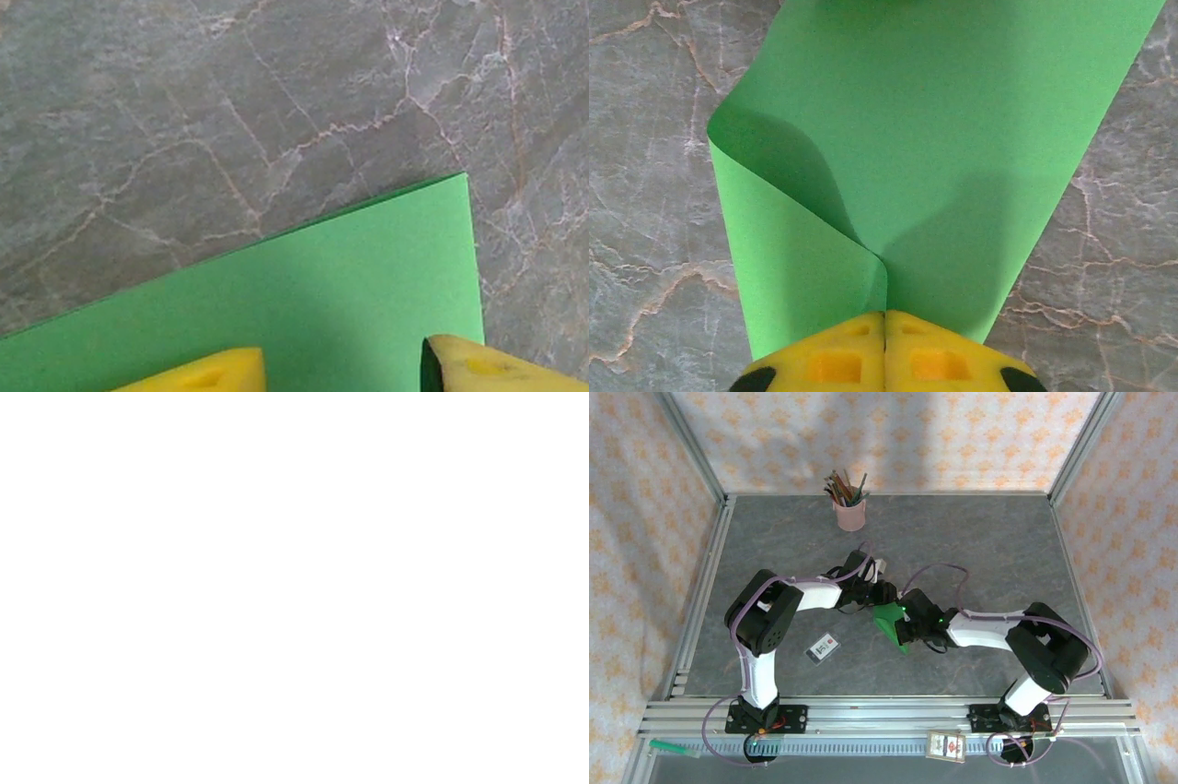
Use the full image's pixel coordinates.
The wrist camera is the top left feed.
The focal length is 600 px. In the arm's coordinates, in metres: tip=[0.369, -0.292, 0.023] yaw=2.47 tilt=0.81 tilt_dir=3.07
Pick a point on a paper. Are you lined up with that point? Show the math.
Paper: pixel (316, 300)
Going straight down, the gripper lands at: (311, 352)
Offset right in the picture ≈ 0.002 m
Offset up in the picture ≈ 0.009 m
Picture right, in the arm's axes = (cos(yaw), sin(yaw)) = (cos(2.47), sin(2.47)) = (-0.783, 0.622)
Picture up, in the arm's axes = (-sin(yaw), cos(yaw)) = (-0.622, -0.783)
Move = offset right * picture right + offset up * picture up = 0.002 * (-0.783, 0.622) + 0.009 * (-0.622, -0.783) = (-0.007, -0.006) m
Goal = tip + move = (0.369, -0.292) + (-0.007, -0.006) = (0.362, -0.298) m
Length of the move = sqrt((-0.007)^2 + (-0.006)^2) = 0.009 m
Lined up (within 0.02 m)? 0.009 < 0.02, so yes
